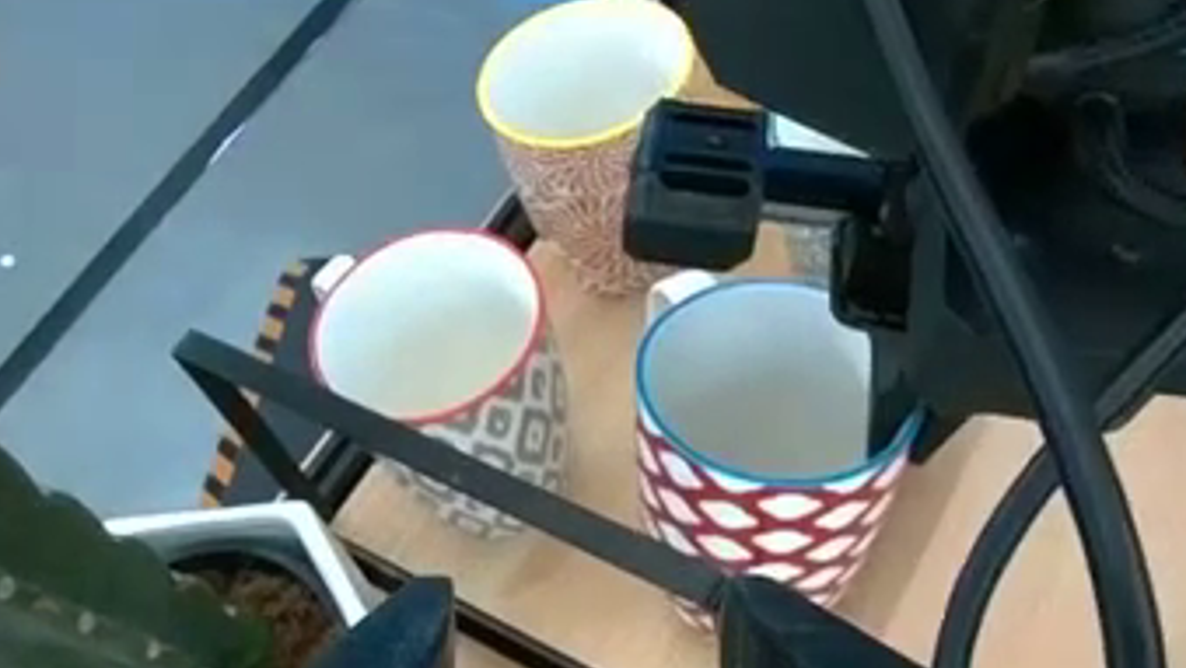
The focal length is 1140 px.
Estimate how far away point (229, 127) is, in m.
2.24
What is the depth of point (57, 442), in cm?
188.9
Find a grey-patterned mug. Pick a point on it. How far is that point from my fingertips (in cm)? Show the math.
Where the fingertips would meet: pixel (584, 618), depth ~ 11.0 cm
Grey-patterned mug: pixel (435, 337), depth ~ 41.8 cm
Forward = object depth - fingertip depth = 41.8 - 11.0 = 30.8 cm
Right of the fingertips ~ -2.6 cm
Down from the fingertips ~ -5.0 cm
Straight-line distance = sqrt(forward**2 + right**2 + down**2) = sqrt(30.8**2 + (-2.6)**2 + (-5.0)**2) = 31.3 cm
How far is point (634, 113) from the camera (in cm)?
46.3
